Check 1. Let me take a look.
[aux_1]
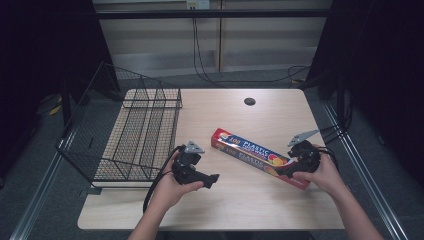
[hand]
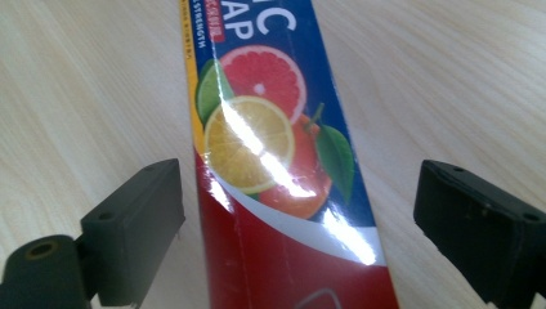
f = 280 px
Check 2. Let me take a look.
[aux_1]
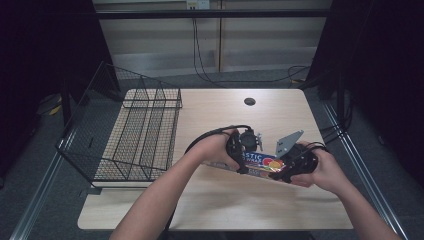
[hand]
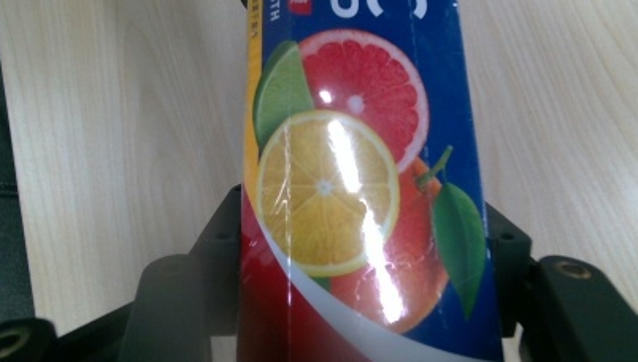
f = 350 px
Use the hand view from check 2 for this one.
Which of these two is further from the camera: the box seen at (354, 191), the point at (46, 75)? point at (46, 75)
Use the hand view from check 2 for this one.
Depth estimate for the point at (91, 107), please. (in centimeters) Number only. 18.5
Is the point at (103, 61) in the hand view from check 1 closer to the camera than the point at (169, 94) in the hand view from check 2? yep
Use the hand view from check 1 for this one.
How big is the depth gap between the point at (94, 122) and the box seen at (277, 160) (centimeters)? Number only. 6.8
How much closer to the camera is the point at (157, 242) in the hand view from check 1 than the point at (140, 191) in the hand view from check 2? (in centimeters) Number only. 10.1
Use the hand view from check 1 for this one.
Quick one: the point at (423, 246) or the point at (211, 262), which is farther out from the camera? point at (423, 246)
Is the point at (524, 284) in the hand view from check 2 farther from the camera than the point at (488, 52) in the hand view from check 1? nope
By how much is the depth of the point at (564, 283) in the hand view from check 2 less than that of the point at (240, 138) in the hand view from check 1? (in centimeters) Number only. 2.6
